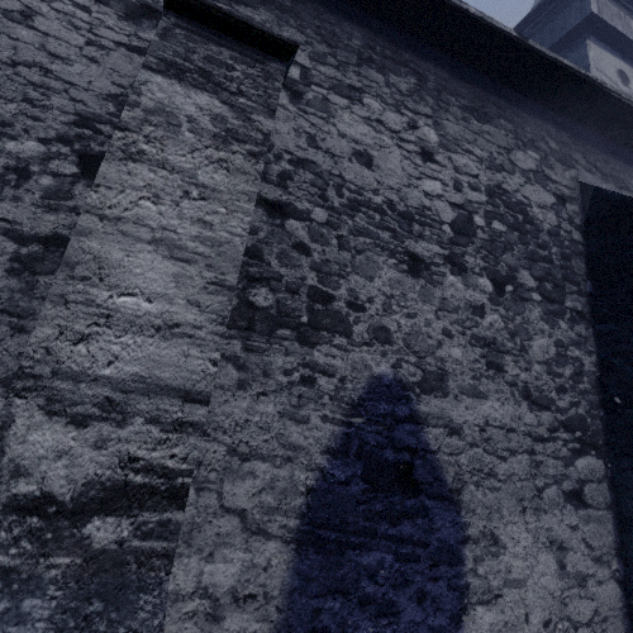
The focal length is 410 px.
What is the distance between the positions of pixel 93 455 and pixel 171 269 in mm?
683

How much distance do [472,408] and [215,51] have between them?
2977 mm

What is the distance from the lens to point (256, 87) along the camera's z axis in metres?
1.95

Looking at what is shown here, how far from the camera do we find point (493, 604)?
296cm

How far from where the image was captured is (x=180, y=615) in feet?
7.33

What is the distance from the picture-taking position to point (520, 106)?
14.5 ft

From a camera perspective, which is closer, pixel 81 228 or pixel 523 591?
pixel 81 228

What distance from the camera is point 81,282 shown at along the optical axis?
4.68 feet

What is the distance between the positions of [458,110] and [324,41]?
1.52m

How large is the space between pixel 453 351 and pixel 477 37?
321 centimetres

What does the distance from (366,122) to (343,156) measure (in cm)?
48

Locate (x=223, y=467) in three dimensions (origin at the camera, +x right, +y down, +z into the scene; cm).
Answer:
(-55, 88, 246)

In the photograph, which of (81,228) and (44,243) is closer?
(81,228)

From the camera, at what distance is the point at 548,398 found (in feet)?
11.8

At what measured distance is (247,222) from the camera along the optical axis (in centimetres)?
174

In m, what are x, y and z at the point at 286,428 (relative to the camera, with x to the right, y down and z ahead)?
(-0.19, 0.70, 2.65)

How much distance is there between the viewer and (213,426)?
2479 millimetres

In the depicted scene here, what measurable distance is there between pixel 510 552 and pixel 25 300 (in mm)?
3614

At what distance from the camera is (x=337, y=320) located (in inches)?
116

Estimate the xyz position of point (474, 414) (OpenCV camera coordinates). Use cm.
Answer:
(123, 75, 324)

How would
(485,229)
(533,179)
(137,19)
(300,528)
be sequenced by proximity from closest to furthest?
1. (300,528)
2. (137,19)
3. (485,229)
4. (533,179)

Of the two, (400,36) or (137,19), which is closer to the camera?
(137,19)

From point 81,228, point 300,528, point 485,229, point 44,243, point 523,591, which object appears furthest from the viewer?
point 485,229
